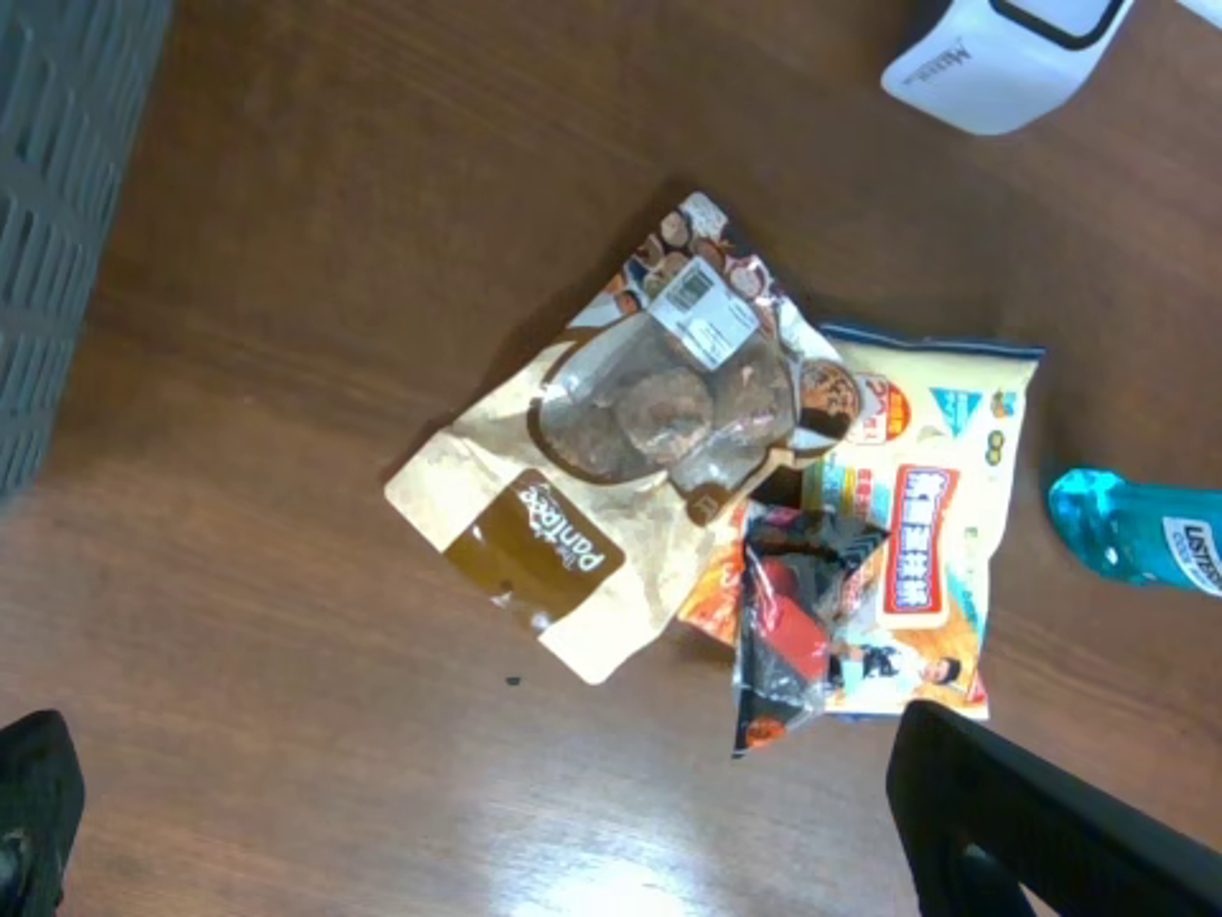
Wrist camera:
- Does the teal bottle at pixel (x=1210, y=543) fall inside the right half of the frame?
A) yes B) no
- A) yes
- If the snack packet at pixel (x=571, y=492) and the teal bottle at pixel (x=1210, y=543) traded places, would the teal bottle at pixel (x=1210, y=543) then be on the left or right of the snack packet at pixel (x=571, y=492) in the photo?
A) left B) right
- A) left
